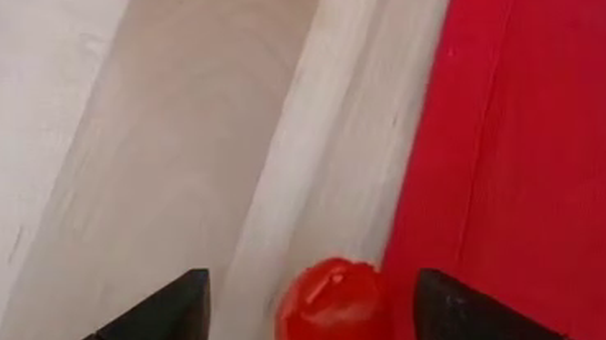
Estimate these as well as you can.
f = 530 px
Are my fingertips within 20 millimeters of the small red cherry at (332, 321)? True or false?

True.

